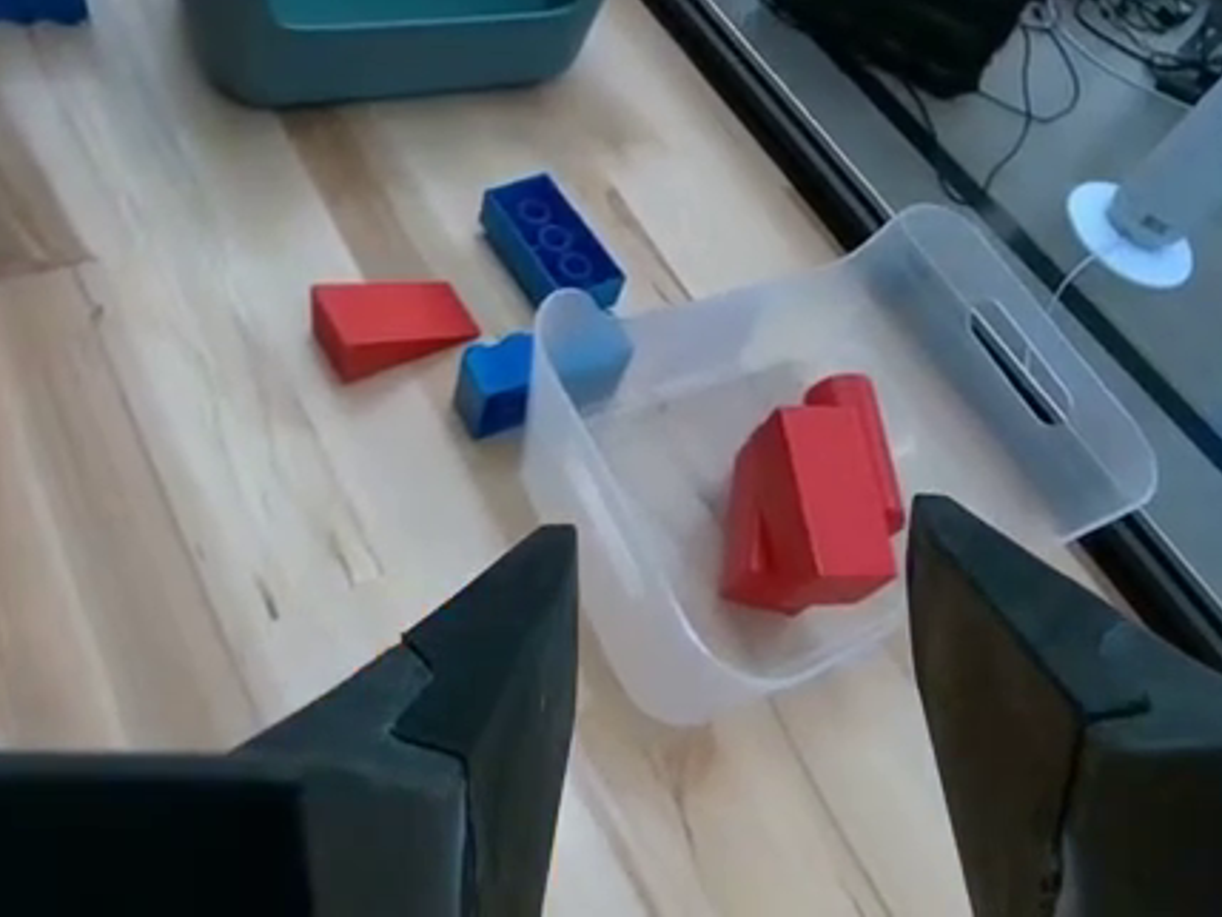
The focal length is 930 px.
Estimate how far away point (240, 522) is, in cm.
31.1
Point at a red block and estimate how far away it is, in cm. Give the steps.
Position in the image: (385, 323)
Edge pixels: (316, 334), (475, 324)
Size in the image = √((475 - 316)² + (334 - 324)²) = 159 px
Physical size ≈ 6.2 cm
Depth = focal length · physical size / size in the image = 930 · 6.2 / 159 = 36.3 cm
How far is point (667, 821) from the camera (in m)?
0.29
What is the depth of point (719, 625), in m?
0.33
